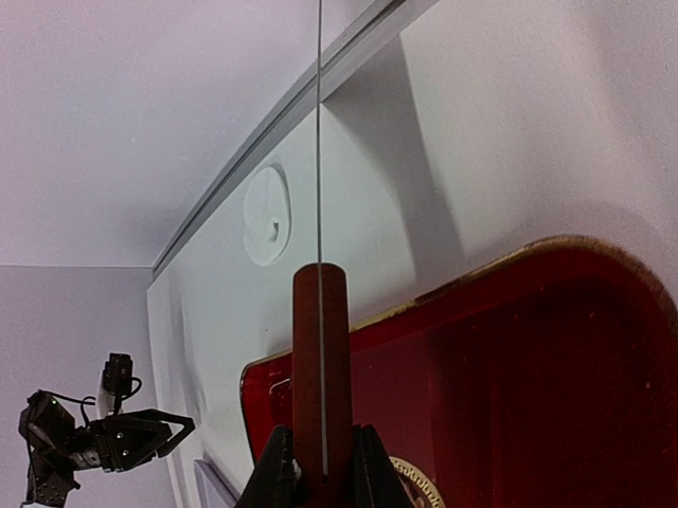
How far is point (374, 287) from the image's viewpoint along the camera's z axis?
0.156 metres

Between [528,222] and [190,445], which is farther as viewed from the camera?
[190,445]

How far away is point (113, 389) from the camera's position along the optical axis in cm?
37.6

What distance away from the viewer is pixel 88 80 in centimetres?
20.7

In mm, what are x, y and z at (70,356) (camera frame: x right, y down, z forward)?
(-614, 238, 686)

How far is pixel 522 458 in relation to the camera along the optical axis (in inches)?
3.65

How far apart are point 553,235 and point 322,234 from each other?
119 mm

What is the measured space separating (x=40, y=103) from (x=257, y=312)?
24.8 cm

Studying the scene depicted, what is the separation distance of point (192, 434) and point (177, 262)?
254 mm

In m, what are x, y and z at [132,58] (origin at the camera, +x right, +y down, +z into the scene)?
(-0.135, -0.134, 0.199)

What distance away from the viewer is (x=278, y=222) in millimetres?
227

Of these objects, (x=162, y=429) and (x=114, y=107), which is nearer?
(x=114, y=107)

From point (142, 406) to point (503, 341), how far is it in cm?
88.9

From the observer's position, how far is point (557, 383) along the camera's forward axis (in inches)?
3.43

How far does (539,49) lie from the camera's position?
90 mm

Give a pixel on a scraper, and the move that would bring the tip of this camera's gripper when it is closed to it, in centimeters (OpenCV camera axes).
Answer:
(320,360), offset (-0.5, -2.4, -0.4)

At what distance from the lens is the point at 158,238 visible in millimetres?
620

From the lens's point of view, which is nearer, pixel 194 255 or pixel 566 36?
pixel 566 36
